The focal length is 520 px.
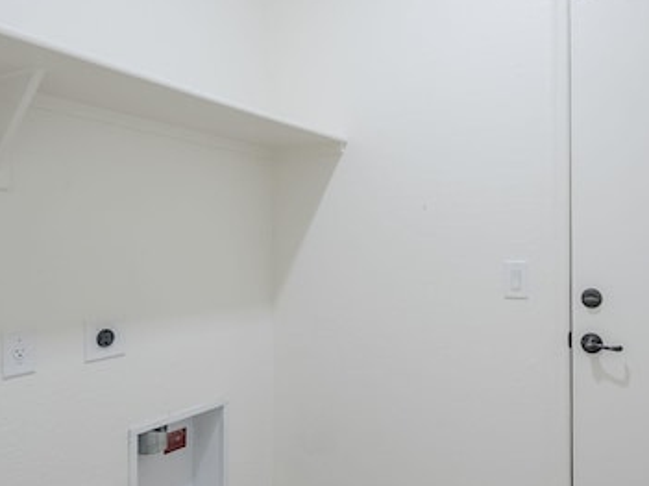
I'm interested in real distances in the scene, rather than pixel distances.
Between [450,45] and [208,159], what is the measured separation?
98 cm

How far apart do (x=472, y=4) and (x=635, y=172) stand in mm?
817

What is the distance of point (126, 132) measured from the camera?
1.78 metres

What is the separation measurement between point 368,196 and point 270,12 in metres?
0.97

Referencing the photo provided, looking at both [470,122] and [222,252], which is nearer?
[470,122]

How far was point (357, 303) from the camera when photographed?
6.74 ft

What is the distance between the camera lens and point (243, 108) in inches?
66.3

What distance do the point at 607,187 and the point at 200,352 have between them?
1.53m

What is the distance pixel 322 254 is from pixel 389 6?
0.99 m

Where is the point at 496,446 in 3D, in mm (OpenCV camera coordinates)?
(600, 708, 1706)

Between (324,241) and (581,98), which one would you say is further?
(324,241)

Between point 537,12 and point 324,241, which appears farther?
point 324,241

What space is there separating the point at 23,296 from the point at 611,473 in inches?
70.6

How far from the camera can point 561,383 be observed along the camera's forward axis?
5.17ft

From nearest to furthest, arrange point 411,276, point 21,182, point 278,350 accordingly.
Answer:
1. point 21,182
2. point 411,276
3. point 278,350

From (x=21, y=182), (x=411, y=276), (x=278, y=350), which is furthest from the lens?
(x=278, y=350)

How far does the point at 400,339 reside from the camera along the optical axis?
194 centimetres

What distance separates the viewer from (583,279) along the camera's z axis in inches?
61.3

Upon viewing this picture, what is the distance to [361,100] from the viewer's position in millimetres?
2067

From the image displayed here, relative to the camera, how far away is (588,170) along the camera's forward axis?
1.55m

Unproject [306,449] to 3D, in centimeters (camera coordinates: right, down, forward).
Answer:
(-6, 87, 219)

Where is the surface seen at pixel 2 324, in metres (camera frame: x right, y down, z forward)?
(-0.81, 0.22, 1.50)

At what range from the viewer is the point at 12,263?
59.8 inches
